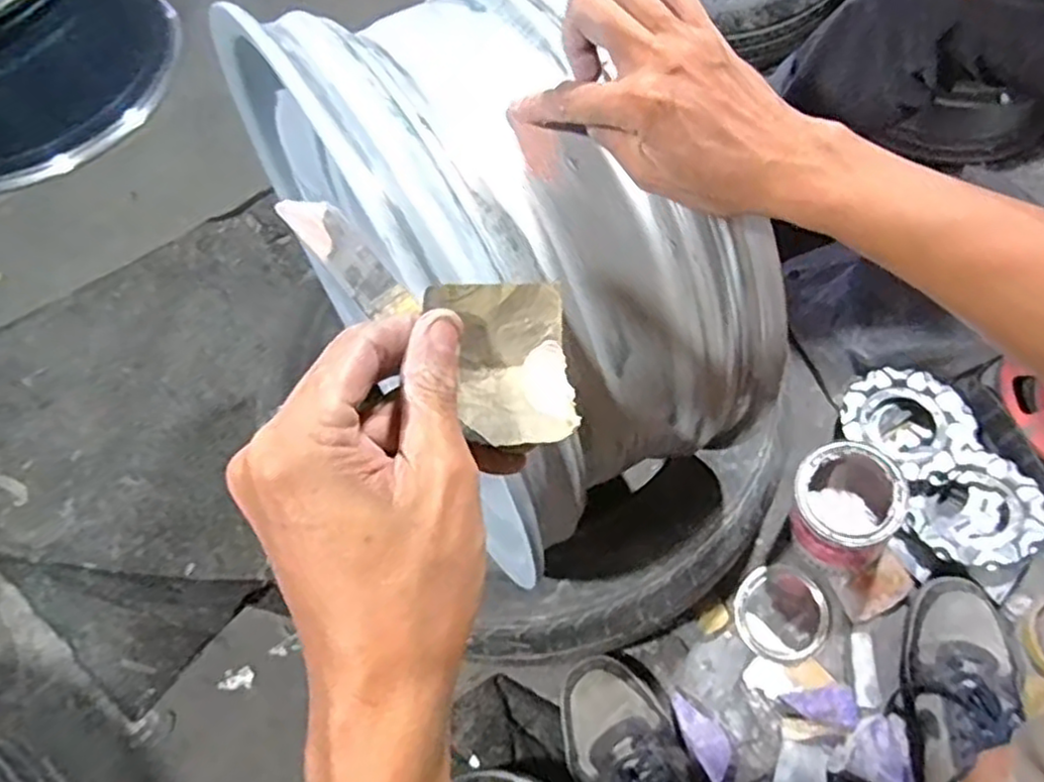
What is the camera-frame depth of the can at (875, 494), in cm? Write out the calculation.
Opposite edges: (848, 441), (848, 571)
Physical span across the view ≈ 14.0 cm
Apparent span = 571 - 441 = 130 px
Focal length ≈ 720 px
Depth = focal length × physical span / apparent span = 720 × 14.0 / 130 = 77.5 cm
